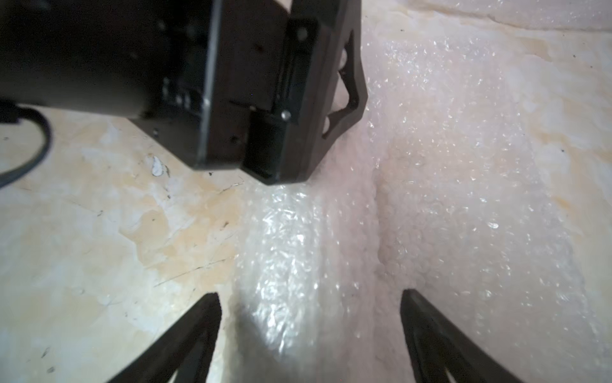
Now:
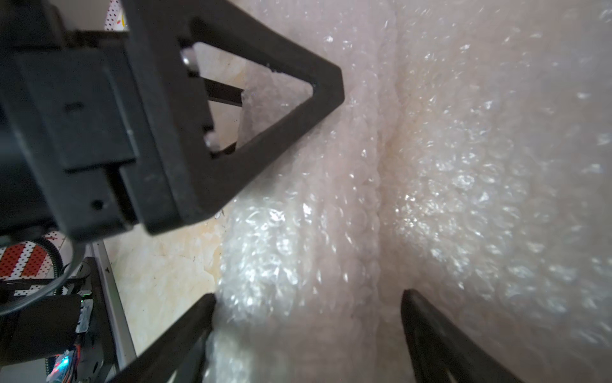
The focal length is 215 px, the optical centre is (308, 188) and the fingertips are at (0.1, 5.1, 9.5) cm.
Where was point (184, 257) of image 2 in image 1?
[78, 205]
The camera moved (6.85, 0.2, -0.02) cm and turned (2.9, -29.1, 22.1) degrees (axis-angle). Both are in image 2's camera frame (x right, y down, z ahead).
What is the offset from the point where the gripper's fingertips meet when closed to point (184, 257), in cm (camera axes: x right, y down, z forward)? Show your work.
Match in image 1: (78, 205)
Lens distortion: small
Without the rotation = (78, 205) rotated by (-2.9, 29.1, -22.1) degrees = (253, 255)
Parallax in x = 253 - 184 = 69 px
Pixels from centre = 253 - 308 = -55 px
Depth = (focal length × move right - pixels from centre × move ahead) / parallax = (215 × 6.85 - (-55) × (-0.02)) / 69 = (1472.75 - 1.1) / 69 = 1471.65 / 69 = 21.3 cm
Right of the camera ≈ -12.3 cm
Down from the camera ≈ 6.4 cm
From the fingertips = (right, down, depth) - fingertips = (-12.3, 6.4, 21.3) - (0.1, 5.1, 9.5) = (-12.4, 1.3, 11.8) cm
Between the fingers? no
